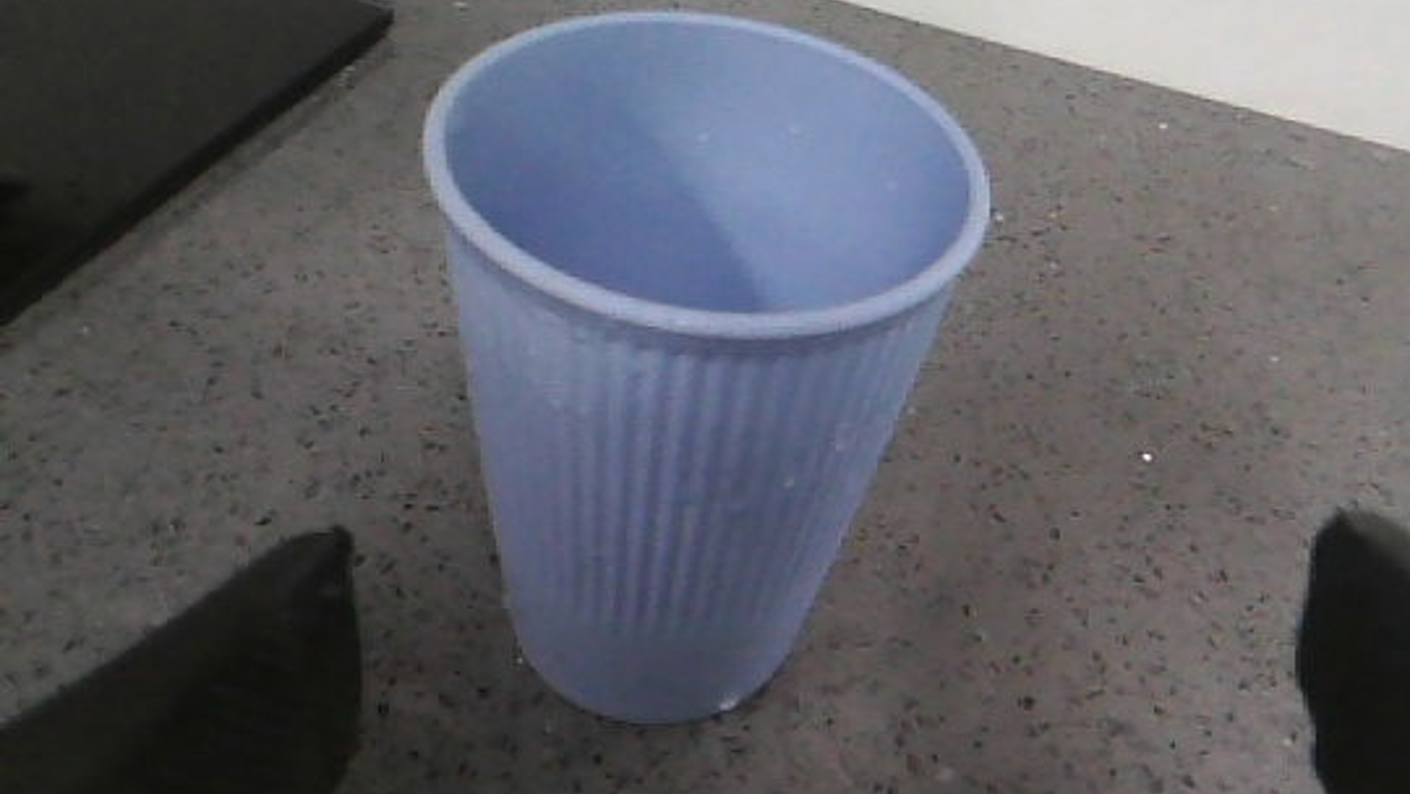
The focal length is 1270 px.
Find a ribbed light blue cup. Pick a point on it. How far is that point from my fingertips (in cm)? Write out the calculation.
Where the fingertips would meet: pixel (852, 615), depth: about 11.7 cm
Ribbed light blue cup: pixel (716, 223), depth: about 23.8 cm
Ahead = object depth - fingertip depth = 23.8 - 11.7 = 12.1 cm
Right of the fingertips: about -2.5 cm
Down from the fingertips: about -4.0 cm
Straight-line distance = sqrt(ahead^2 + right^2 + down^2) = sqrt(12.1^2 + (-2.5)^2 + (-4.0)^2) = 13.0 cm
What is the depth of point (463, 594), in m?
0.25
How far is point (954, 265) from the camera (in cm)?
17.9
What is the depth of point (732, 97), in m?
0.23
